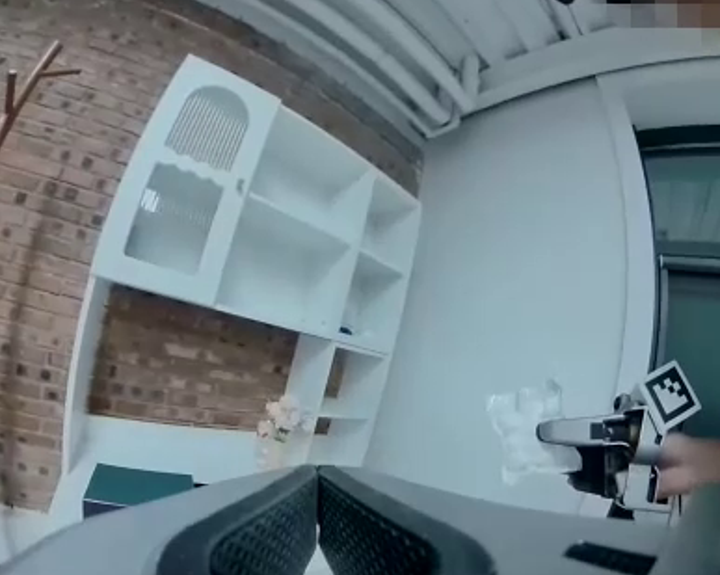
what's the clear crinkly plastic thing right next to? the other gripper, on its right
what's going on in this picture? a tilted view of a room with a white shelving unit against a brick wall, some pale flowers, and a hand by a second gripper that's near a piece of clear plastic.
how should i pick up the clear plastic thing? pinch it gently by an edge, since it looks thin and could crumple or slip.
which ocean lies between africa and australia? the indian ocean lies between them.
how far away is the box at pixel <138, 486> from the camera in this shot 39.4 cm
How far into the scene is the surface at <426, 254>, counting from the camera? 154.7 cm
